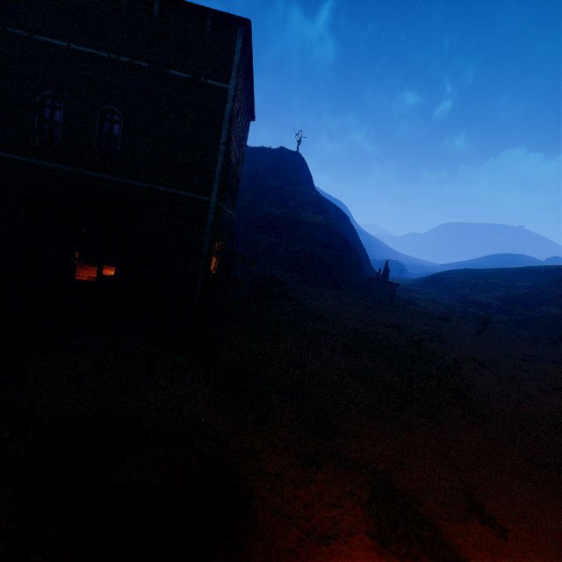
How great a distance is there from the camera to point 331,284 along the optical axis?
28.8 meters

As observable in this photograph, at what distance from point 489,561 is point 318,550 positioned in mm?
2736

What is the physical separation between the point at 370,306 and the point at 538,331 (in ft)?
54.1

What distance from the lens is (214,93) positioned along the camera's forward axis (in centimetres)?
1011

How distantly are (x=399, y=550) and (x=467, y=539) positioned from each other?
139cm

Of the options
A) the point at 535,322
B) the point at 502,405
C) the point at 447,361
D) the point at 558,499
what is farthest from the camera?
the point at 535,322

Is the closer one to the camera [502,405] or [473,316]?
[502,405]

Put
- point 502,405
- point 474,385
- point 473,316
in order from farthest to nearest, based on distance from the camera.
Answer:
1. point 473,316
2. point 474,385
3. point 502,405

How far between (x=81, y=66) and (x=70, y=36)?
0.93 m

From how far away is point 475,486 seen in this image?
228 inches

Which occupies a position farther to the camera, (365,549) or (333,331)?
(333,331)

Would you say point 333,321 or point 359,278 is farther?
point 359,278

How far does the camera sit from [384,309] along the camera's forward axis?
2398 cm

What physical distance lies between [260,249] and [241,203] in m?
11.1

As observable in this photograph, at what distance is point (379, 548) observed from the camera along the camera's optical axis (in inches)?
163

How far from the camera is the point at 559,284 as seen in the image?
3412 cm

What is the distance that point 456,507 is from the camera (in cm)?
520

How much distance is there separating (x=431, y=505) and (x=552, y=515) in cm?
265

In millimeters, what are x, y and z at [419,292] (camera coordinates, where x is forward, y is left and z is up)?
(47125, -23194, -1988)

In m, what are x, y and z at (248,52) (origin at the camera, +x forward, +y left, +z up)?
(11.02, 1.29, 8.97)

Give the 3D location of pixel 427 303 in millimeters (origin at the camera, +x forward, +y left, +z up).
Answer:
(34719, -18065, -2767)

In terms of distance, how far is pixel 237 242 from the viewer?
96.2ft

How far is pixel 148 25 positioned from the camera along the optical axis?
9.64 metres
